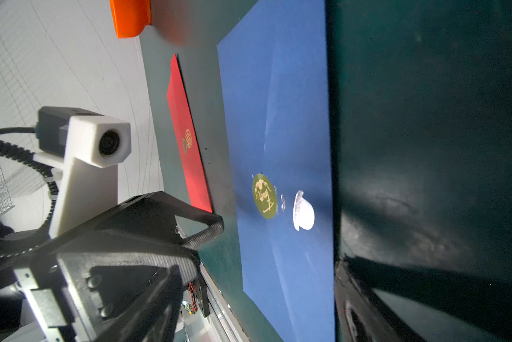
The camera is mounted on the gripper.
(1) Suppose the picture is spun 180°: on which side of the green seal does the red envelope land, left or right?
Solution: Right.
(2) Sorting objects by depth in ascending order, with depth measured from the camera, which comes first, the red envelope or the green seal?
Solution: The green seal.
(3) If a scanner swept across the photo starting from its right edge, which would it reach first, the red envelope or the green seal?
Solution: The green seal.
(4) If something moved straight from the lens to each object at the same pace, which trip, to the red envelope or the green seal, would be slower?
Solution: The red envelope.
